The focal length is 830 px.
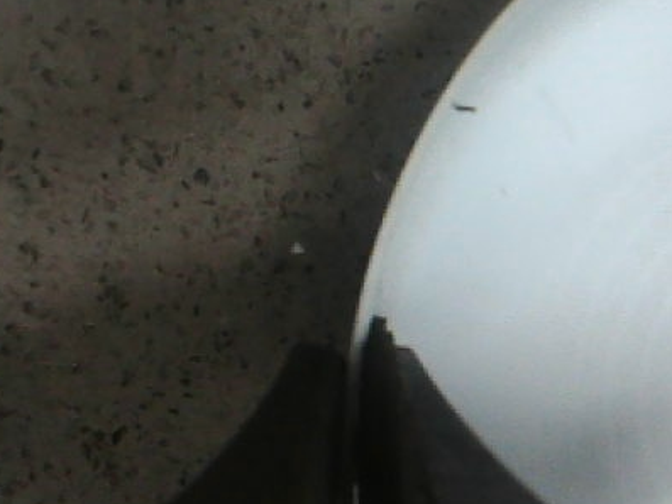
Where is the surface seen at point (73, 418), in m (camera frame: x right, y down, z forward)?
(-0.043, 0.028, 0.141)

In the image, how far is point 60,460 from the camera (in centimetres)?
14.0

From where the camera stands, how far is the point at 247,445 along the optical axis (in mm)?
92

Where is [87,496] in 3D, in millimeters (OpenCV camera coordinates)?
(-41, 40, 140)

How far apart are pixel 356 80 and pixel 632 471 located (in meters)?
0.092

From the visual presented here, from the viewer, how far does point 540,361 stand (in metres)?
0.157

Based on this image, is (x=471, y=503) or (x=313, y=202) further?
(x=313, y=202)

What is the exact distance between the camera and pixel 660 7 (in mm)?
158

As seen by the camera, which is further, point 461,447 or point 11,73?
point 11,73

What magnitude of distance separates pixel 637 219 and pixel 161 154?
0.092 m

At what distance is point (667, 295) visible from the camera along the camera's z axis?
0.535 ft

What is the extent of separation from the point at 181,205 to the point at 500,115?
61 mm

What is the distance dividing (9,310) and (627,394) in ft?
0.372

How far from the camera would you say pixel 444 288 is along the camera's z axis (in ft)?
0.495

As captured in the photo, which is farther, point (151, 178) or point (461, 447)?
point (151, 178)

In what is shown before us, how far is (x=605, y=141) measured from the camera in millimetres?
160

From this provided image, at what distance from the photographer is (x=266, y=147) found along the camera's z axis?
0.492ft

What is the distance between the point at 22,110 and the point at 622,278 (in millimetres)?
114

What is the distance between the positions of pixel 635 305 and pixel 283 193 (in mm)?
72

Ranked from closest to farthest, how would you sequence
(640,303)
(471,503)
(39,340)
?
(471,503) → (39,340) → (640,303)

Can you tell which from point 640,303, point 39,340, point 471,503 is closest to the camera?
point 471,503

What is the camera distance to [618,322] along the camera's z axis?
16.1 cm

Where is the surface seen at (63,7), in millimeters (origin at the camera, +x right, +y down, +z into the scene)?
(-47, -42, 143)
